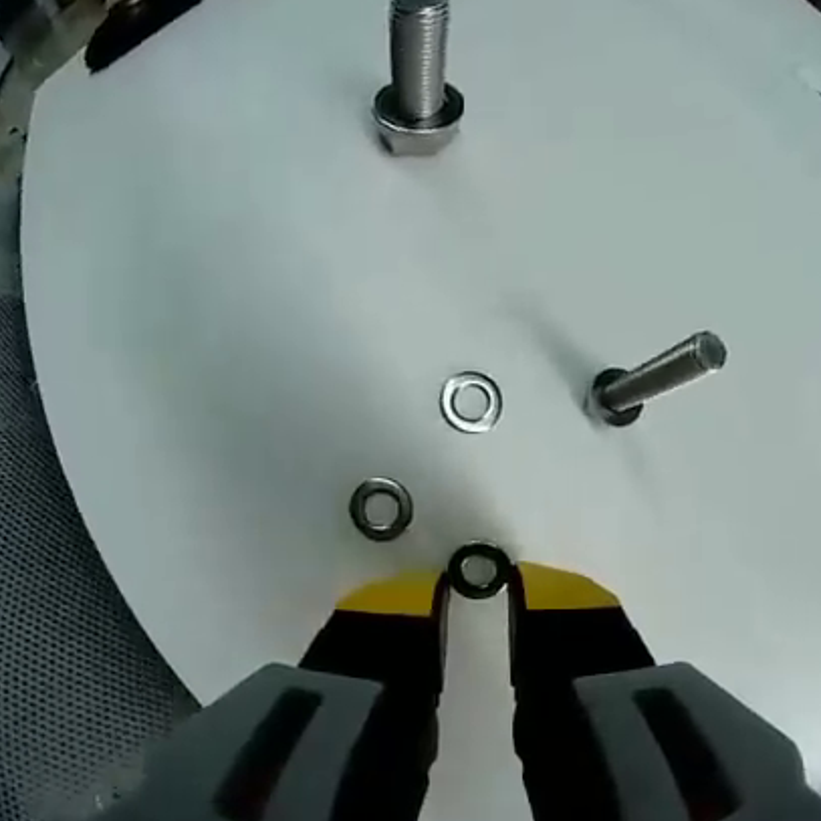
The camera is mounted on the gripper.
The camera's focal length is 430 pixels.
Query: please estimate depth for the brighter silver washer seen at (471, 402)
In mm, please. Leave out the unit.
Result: 134
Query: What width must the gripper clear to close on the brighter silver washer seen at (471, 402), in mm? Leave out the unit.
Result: 19
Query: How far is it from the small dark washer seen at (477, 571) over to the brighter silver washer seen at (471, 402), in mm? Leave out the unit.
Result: 53
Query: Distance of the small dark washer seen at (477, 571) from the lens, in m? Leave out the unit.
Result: 0.12
